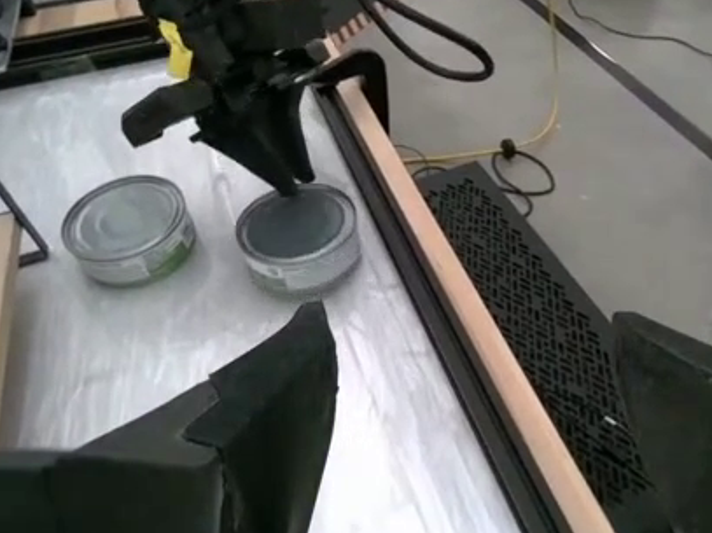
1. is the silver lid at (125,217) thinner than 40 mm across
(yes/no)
no
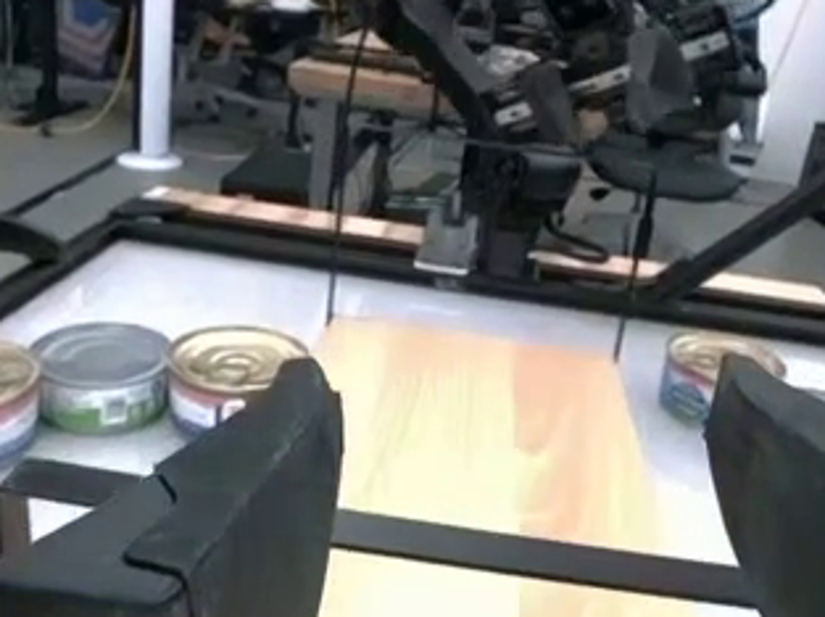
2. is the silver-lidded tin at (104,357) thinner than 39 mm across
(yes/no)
no
